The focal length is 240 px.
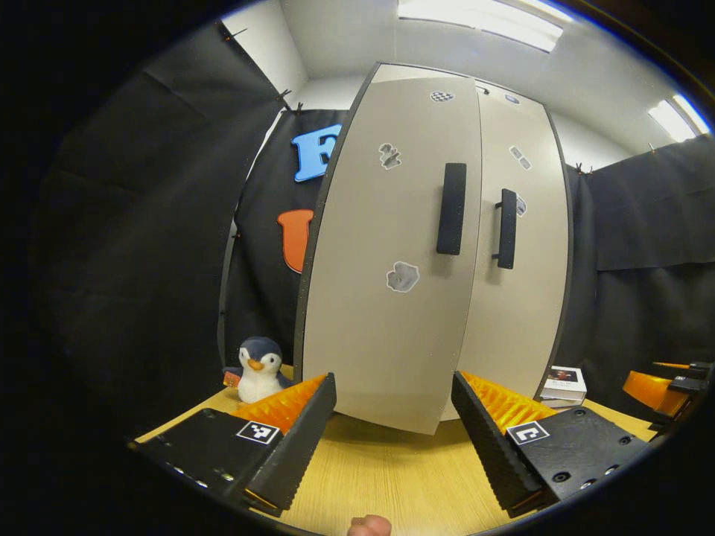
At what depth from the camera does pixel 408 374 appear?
0.986 ft

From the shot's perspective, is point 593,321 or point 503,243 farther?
point 593,321

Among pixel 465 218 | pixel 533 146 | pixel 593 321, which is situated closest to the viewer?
pixel 465 218

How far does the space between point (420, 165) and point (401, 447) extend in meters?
0.593

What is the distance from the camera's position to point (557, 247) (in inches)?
13.14

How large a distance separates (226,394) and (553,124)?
3.858 ft

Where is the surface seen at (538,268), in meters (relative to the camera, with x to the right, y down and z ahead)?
(0.314, 0.000, 0.329)

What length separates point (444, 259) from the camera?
11.74 inches

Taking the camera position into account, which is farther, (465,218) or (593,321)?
(593,321)

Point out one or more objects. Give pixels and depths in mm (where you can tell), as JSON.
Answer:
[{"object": "shoe cabinet", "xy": [367, 224], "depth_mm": 349}, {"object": "bench", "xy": [398, 484]}, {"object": "toy penguin", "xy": [258, 371], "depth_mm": 450}]

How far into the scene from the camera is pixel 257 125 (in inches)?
35.00

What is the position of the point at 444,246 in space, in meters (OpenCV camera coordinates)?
(0.111, -0.032, 0.290)

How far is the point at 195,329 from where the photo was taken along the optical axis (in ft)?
2.404

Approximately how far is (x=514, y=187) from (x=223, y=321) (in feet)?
3.737

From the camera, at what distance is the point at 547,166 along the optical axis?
336 millimetres

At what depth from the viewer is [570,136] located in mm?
770

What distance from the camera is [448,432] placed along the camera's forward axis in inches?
15.22

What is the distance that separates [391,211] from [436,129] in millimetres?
190
